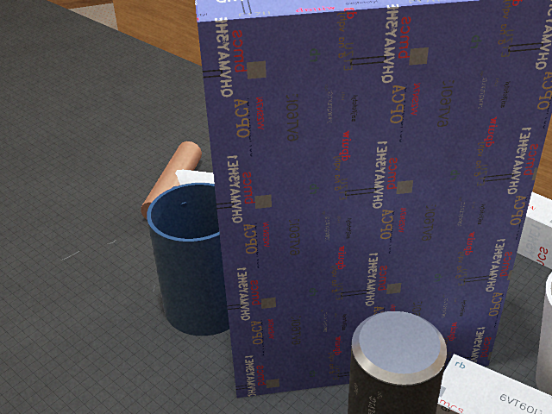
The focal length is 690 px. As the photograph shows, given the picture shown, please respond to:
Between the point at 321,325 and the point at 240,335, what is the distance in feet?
0.186

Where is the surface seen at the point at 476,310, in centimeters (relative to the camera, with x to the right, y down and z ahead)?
(14.3, 7.4, 49.3)

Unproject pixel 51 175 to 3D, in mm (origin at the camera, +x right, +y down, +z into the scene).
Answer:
(-245, -34, 756)

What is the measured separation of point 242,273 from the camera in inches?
17.39

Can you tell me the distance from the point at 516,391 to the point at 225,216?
237mm

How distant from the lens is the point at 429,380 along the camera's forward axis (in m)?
0.371

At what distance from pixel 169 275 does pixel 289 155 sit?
0.189m

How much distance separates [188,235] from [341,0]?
0.294 metres

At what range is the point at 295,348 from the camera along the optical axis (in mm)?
493

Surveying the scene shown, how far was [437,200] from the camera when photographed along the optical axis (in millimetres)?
425

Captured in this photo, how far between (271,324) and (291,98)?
17.5 cm

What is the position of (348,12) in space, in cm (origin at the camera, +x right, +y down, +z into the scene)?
(3.6, -9.6, 34.2)

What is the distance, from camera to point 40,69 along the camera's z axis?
95.6cm

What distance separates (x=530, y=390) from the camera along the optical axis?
1.551 feet

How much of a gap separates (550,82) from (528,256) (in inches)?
11.10

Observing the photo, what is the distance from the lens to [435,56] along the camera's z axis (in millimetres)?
363

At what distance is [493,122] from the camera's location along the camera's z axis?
39.4cm

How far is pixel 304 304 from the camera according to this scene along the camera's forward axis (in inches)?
18.37
